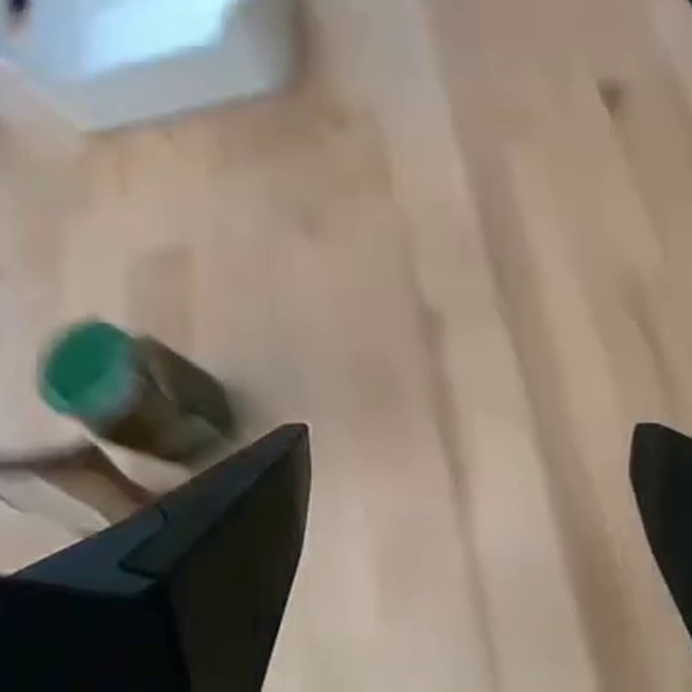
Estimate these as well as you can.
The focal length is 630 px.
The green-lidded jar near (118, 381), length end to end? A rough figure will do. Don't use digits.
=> Four inches
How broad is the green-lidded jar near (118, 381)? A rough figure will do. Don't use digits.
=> Two inches
